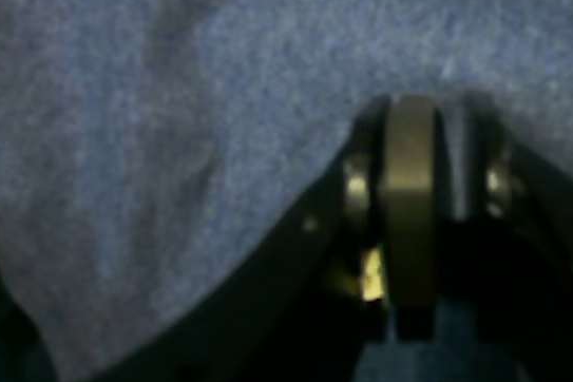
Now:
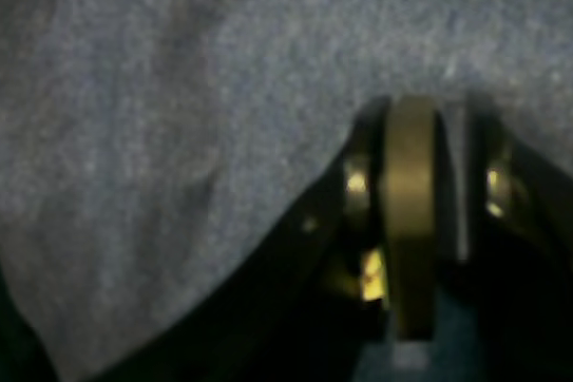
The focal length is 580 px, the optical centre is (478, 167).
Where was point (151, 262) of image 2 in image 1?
[142, 252]
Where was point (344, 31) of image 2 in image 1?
[340, 29]
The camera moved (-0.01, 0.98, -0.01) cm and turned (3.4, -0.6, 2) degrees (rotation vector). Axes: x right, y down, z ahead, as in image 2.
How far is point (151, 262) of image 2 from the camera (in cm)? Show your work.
Same point in image 1: (142, 252)
Lens distortion: small
Corrected for the turn = (142, 252) rotated by (-3.4, 0.6, -2) degrees = (150, 299)
Disparity in y = 299 - 262 = 37 px
Pixels from centre = 299 - 167 = 132 px
Depth = (focal length * move down - pixels from centre * move ahead) / disparity = (580 * 0.98 - 132 * (-0.01)) / 37 = (568.4 - (-1.32)) / 37 = 569.72 / 37 = 15.4 cm
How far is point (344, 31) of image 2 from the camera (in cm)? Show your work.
Same point in image 1: (340, 29)
Lens distortion: small
Corrected for the turn = (340, 29) rotated by (-3.4, 0.6, -2) degrees = (344, 70)
Disparity in y = 70 - 31 = 39 px
Pixels from centre = 70 - 167 = -97 px
Depth = (focal length * move down - pixels from centre * move ahead) / disparity = (580 * 0.98 - (-97) * (-0.01)) / 39 = (568.4 - 0.97) / 39 = 567.43 / 39 = 14.5 cm
